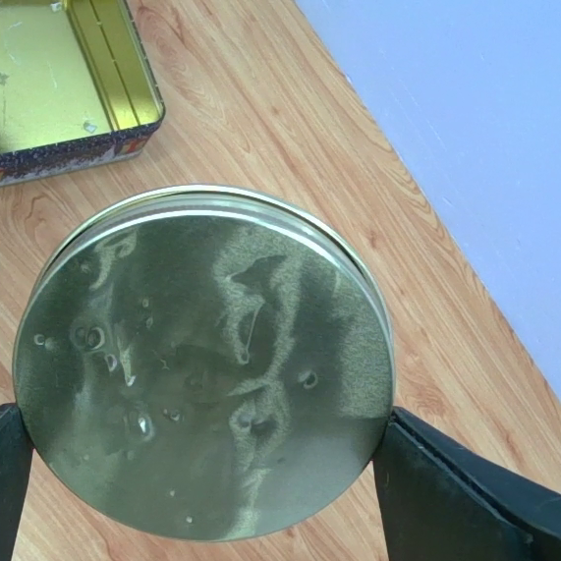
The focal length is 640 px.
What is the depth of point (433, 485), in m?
0.105
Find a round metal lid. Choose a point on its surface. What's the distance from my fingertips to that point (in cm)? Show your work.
Where the fingertips would meet: pixel (194, 420), depth ≈ 14.9 cm
Round metal lid: pixel (204, 350), depth ≈ 13.0 cm
Ahead = object depth - fingertip depth = 13.0 - 14.9 = -1.9 cm
Right of the fingertips ≈ 0.2 cm
Down from the fingertips ≈ -1.7 cm
Distance = √(ahead² + right² + down²) = √((-1.9)² + 0.2² + (-1.7)²) = 2.6 cm
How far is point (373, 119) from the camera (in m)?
0.624
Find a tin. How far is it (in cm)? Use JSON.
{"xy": [34, 70], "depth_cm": 48.5}
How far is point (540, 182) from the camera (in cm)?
54.0
